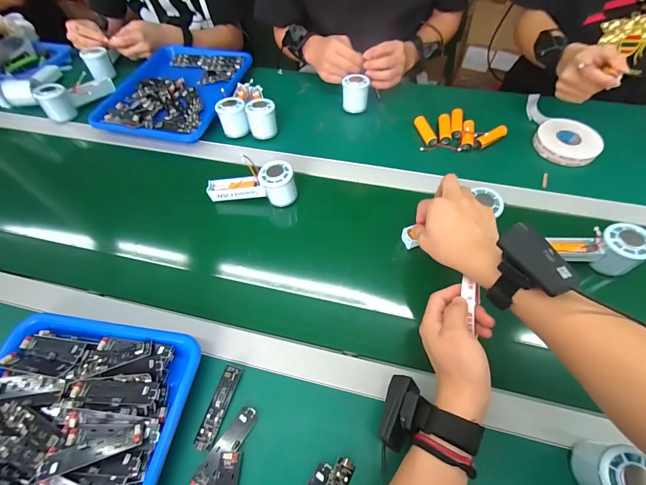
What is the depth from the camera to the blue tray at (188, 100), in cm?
72.3
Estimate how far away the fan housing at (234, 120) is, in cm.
62.7
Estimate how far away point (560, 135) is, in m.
0.590
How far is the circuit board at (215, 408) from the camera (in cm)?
37.4
